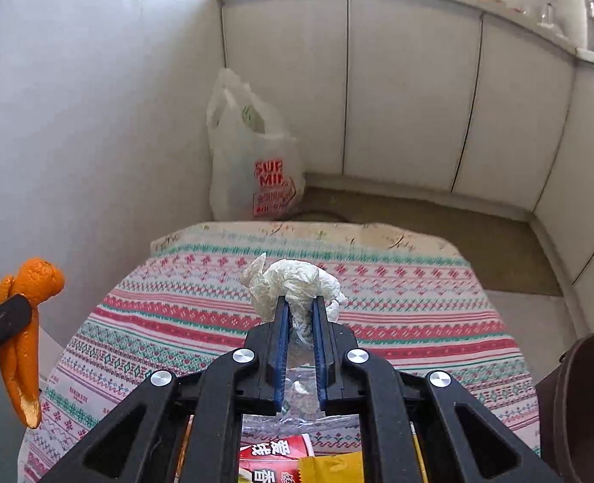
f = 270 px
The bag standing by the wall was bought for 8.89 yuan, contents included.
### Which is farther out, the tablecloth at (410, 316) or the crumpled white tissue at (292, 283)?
tablecloth

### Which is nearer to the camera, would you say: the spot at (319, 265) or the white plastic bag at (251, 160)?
spot at (319, 265)

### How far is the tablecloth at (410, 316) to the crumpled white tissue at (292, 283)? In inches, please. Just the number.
9.6

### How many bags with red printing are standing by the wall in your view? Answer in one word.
One

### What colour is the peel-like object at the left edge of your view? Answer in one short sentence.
It is orange.

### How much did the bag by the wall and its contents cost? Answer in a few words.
8.89 yuan

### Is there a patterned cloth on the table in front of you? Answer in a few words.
Yes, there is.

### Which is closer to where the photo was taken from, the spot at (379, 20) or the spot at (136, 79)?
spot at (136, 79)

